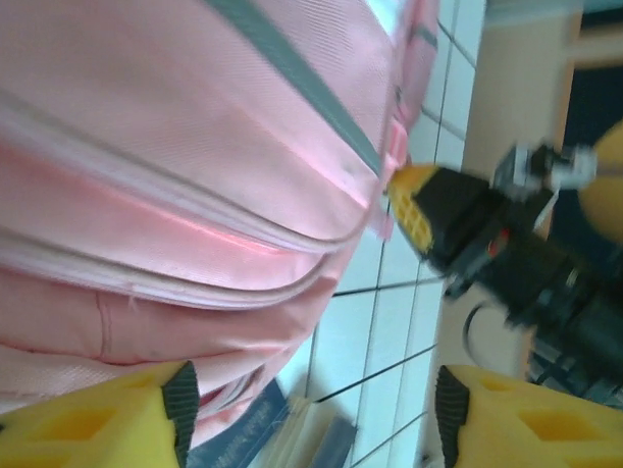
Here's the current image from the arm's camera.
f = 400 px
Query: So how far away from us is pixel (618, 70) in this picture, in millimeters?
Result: 532mm
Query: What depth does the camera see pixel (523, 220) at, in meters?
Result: 0.268m
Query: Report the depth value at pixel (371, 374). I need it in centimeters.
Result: 44.7cm
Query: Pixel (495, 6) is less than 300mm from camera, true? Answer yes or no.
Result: no
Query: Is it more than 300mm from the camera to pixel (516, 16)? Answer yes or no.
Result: yes
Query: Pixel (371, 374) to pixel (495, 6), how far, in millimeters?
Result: 565mm
